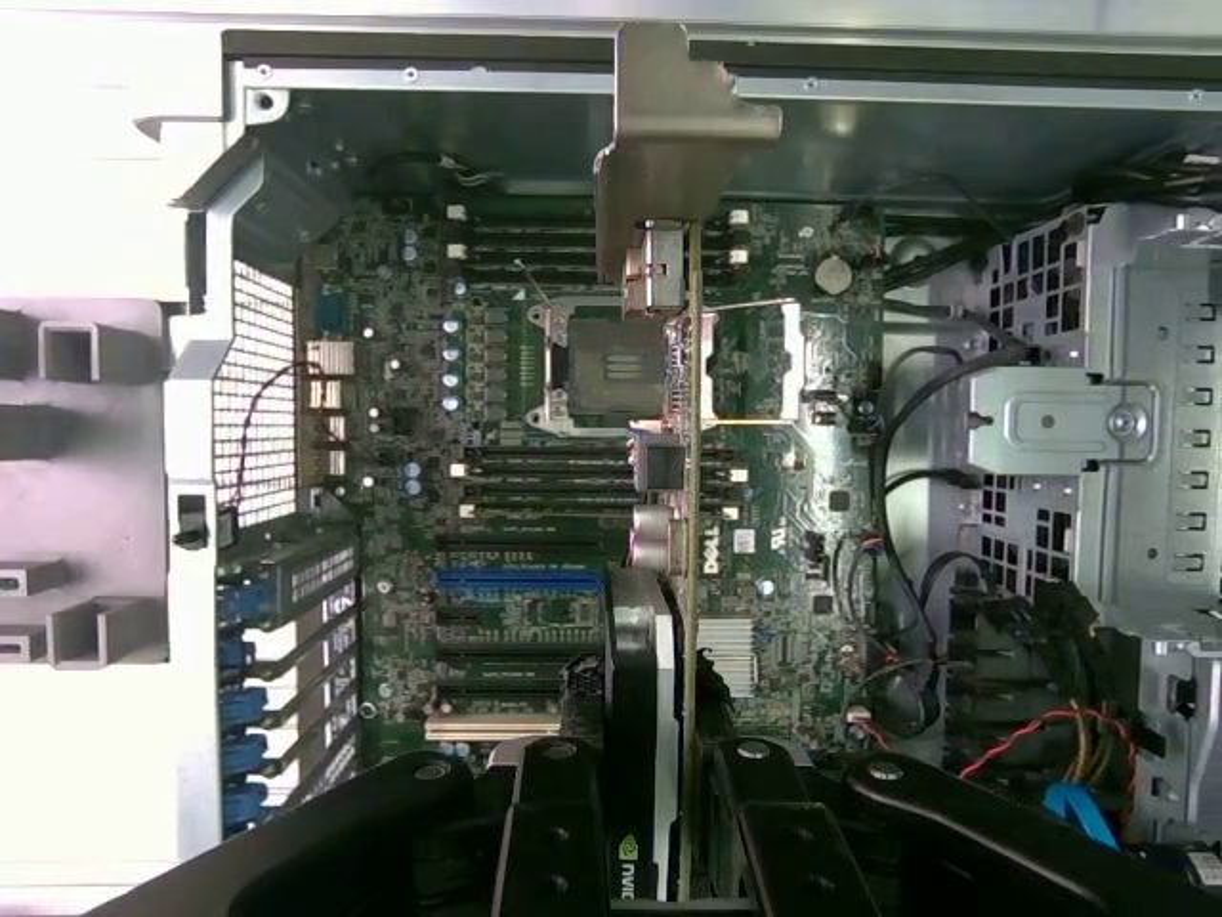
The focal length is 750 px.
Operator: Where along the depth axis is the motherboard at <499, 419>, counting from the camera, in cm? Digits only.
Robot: 40.6
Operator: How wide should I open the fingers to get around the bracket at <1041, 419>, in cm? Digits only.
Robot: 4.8
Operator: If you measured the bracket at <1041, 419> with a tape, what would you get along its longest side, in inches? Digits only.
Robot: 3.3
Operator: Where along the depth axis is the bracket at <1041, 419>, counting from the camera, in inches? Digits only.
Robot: 13.1
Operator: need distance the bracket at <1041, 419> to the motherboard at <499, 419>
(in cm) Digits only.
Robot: 26.3
